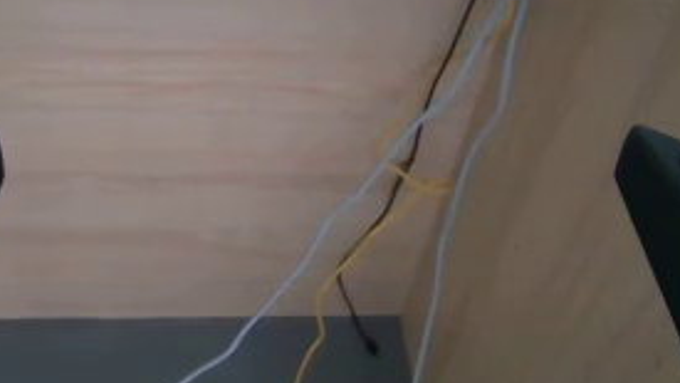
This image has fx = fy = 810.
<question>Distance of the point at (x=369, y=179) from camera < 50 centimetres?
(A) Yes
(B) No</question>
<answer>(B)</answer>
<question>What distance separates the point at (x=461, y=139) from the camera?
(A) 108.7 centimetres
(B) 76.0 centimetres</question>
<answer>(A)</answer>
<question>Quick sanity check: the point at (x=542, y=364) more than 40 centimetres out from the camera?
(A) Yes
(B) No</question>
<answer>(A)</answer>
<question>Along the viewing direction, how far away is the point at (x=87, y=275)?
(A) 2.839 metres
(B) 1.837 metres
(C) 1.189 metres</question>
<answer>(C)</answer>
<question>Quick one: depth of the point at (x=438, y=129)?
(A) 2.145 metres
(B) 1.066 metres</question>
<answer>(B)</answer>
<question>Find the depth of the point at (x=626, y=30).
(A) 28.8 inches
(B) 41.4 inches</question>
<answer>(A)</answer>
